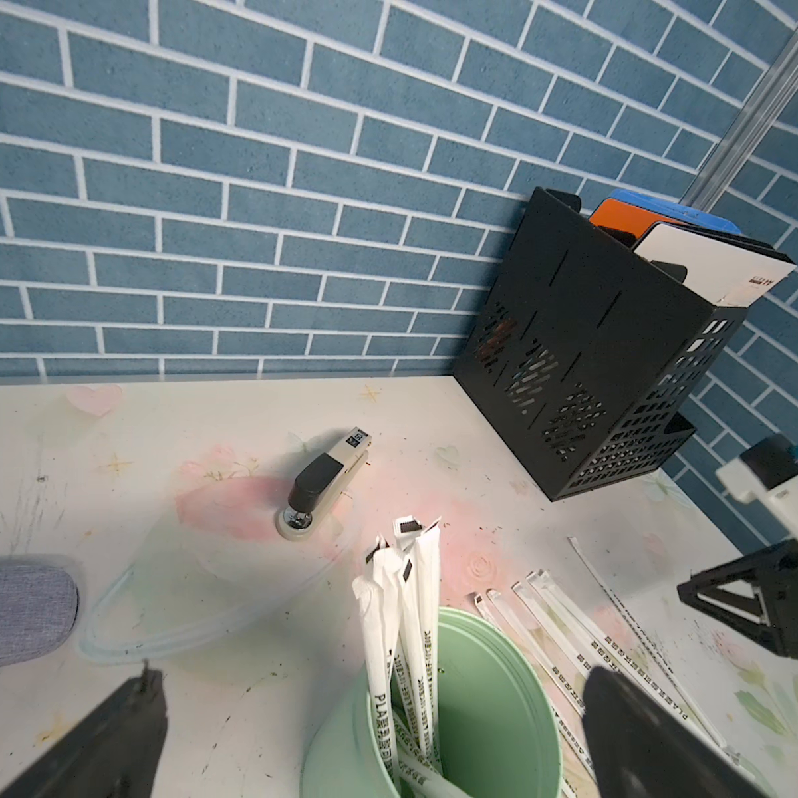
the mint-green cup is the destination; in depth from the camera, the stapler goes closer
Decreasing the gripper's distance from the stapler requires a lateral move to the left.
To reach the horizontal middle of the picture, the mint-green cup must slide left.
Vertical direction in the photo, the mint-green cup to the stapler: up.
